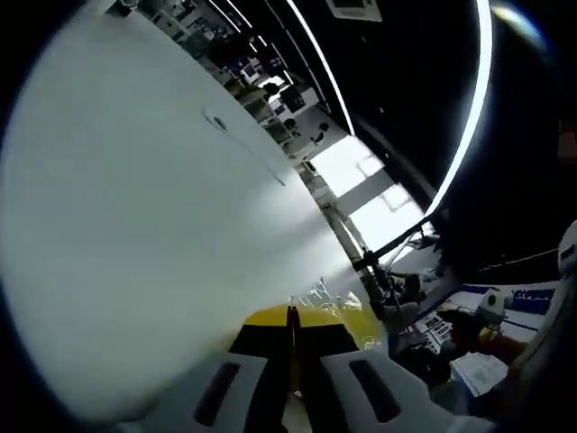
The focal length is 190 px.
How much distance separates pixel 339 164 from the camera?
5489 millimetres

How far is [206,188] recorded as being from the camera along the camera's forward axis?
0.17 m

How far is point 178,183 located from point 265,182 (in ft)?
0.79

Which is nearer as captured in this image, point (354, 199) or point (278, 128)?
point (278, 128)

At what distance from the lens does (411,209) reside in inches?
172.93

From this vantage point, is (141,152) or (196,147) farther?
(196,147)

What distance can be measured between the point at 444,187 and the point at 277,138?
3.00 meters

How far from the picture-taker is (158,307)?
0.07 metres

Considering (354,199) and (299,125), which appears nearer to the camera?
(354,199)

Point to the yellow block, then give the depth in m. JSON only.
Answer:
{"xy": [359, 326], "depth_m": 0.250}

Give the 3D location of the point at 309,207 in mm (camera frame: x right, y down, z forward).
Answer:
(62, -31, 680)

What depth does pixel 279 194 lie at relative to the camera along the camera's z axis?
412 millimetres

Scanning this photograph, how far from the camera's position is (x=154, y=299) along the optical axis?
6.7 centimetres

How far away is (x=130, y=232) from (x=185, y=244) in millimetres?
40

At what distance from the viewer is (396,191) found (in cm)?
469.5

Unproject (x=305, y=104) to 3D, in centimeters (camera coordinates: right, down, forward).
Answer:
(26.0, -227.7, 339.6)

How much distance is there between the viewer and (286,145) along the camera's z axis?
11.820 ft

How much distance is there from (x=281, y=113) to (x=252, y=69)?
135.8cm
